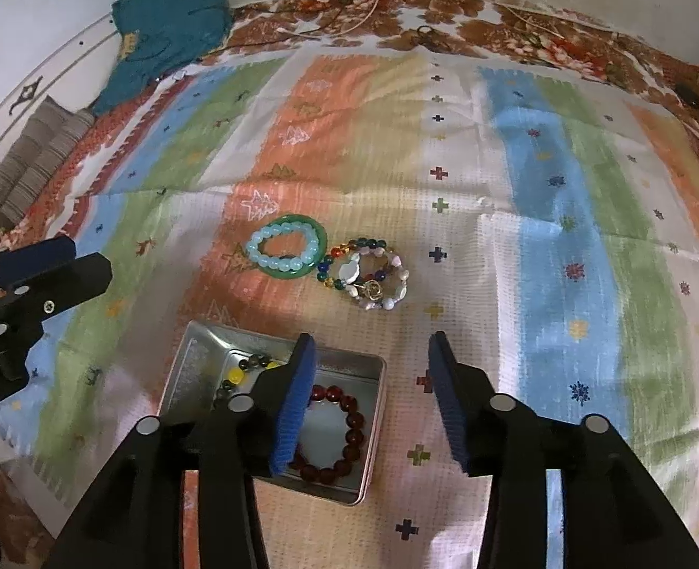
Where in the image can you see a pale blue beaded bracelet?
(281, 250)

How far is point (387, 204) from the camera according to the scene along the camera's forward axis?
0.319 meters

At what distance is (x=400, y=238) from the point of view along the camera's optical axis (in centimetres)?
30.2

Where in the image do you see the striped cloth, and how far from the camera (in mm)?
(552,195), 296 mm

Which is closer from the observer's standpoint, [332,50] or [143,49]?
[332,50]

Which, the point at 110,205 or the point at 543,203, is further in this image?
the point at 110,205

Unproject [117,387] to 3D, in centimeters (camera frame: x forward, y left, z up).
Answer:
(24.0, 22.3, -10.1)

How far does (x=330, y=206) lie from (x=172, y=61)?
28.27 inches

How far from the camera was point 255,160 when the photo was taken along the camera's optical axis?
0.385 metres

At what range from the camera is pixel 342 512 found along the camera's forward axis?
0.626ft

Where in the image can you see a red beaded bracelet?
(350, 440)

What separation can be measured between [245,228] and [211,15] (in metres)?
0.810

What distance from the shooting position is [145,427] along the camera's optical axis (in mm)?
66

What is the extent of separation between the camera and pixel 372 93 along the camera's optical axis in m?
0.429

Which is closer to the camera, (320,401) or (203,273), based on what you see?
(320,401)

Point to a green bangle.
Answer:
[321,242]

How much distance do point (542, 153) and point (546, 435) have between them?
0.395 metres

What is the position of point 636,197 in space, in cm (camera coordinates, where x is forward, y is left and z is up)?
(29.4, -38.0, 11.1)

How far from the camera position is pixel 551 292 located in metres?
0.254

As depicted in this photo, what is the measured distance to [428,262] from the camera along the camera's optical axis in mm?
286

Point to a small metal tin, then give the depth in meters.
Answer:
(205, 343), 0.224 meters

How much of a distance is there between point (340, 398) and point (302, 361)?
14.3 cm
